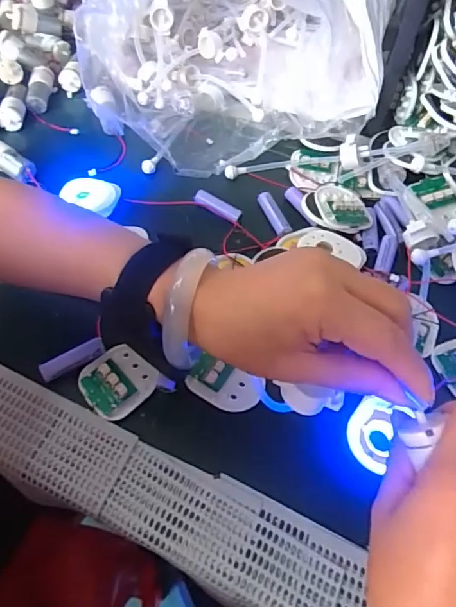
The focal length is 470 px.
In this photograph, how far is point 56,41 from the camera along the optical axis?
1.849 feet

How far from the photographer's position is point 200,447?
0.393m

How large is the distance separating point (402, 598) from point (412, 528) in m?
0.026

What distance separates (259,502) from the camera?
1.108 feet

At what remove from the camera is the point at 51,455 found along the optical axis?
335mm

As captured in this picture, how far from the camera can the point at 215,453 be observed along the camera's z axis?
0.391 meters

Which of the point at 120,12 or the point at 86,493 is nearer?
the point at 86,493

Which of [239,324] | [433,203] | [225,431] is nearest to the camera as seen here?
[239,324]

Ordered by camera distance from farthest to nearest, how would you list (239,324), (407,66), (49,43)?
(49,43), (407,66), (239,324)

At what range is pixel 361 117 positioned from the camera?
1.597 feet

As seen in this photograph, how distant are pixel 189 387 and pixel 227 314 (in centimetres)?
13.6

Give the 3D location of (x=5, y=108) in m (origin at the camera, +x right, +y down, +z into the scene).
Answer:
(-0.247, -0.216, 0.487)

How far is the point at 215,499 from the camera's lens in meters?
0.334

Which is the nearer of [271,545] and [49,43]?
[271,545]

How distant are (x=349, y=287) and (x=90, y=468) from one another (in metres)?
0.216

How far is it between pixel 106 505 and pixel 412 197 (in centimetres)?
36.6

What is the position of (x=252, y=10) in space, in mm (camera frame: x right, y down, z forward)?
(30, -354, 536)

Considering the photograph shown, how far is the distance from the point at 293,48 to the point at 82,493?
0.518m

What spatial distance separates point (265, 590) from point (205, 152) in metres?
0.391

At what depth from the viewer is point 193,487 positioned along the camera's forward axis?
0.337 metres

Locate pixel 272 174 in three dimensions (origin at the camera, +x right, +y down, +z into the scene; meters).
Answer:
(0.047, -0.139, 0.497)

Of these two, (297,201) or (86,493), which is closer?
(86,493)

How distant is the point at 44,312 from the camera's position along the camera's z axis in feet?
1.332
